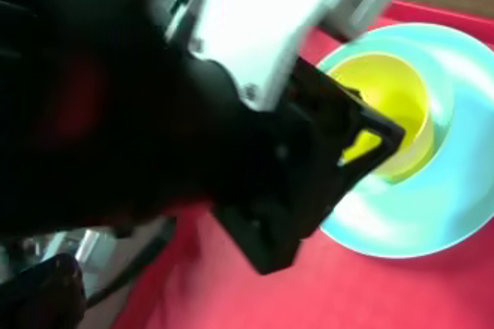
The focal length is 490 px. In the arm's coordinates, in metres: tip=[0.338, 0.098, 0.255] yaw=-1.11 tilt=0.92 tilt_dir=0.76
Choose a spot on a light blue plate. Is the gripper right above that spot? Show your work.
Light blue plate: at (401, 220)
Spot straight below the gripper: (462, 313)
Error right in the image ≈ -0.036 m
Error up in the image ≈ 0.063 m
Image right, in the arm's axes = (cos(yaw), sin(yaw)) = (cos(-1.11), sin(-1.11)) = (0.445, -0.896)
Image up, in the arm's axes = (-sin(yaw), cos(yaw)) = (0.896, 0.445)
Move = error right × image right + error up × image up = -0.036 × (0.445, -0.896) + 0.063 × (0.896, 0.445) = (0.040, 0.060) m
Goal = tip + move = (0.338, 0.098) + (0.040, 0.060) = (0.378, 0.158) m
Length of the move = √(0.040² + 0.060²) = 0.072 m
Lined up (within 0.02 m)? 0.072 ≥ 0.02, so no
